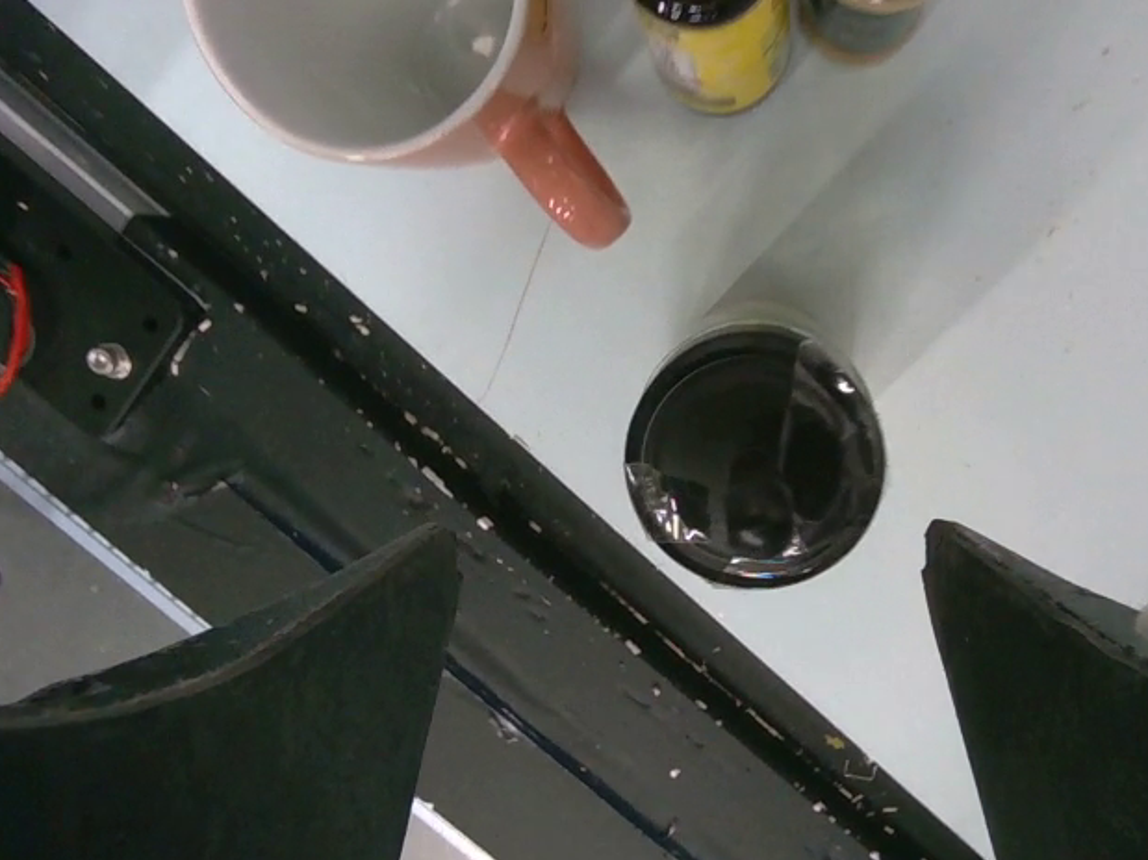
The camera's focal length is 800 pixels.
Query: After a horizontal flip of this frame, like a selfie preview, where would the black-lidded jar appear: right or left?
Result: Left
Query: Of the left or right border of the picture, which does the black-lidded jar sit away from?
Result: Left
